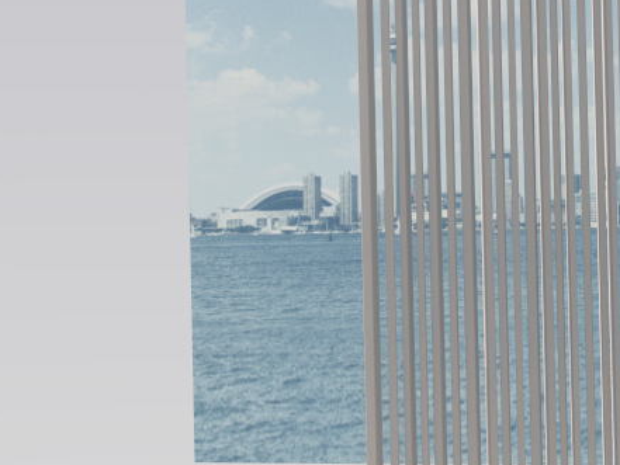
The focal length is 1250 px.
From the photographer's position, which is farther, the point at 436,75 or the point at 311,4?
the point at 311,4

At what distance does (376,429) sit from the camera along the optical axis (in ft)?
6.62

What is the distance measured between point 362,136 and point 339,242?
100 feet

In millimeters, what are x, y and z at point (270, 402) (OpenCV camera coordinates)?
(-1021, 4465, 32933)

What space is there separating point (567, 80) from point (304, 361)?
30.8 meters

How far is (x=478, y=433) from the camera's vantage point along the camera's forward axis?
209cm

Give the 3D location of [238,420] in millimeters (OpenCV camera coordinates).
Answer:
(-1876, 4966, 33140)

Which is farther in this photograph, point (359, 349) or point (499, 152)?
point (359, 349)

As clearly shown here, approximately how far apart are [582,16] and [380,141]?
99.1 ft

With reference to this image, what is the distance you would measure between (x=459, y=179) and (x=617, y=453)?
29.9 metres

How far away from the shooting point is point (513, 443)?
1238 inches

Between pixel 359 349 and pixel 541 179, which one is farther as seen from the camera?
pixel 359 349

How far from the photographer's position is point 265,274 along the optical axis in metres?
33.0

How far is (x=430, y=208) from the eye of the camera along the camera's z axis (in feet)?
6.74

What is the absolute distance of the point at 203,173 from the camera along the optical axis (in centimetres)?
3338

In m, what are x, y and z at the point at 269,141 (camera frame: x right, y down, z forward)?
(-1.06, -2.41, 32.96)

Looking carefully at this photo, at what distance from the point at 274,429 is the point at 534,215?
103 feet

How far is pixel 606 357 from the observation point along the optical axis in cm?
214

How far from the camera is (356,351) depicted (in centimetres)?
3239

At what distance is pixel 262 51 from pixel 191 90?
85.7 inches

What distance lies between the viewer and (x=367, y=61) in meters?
2.02
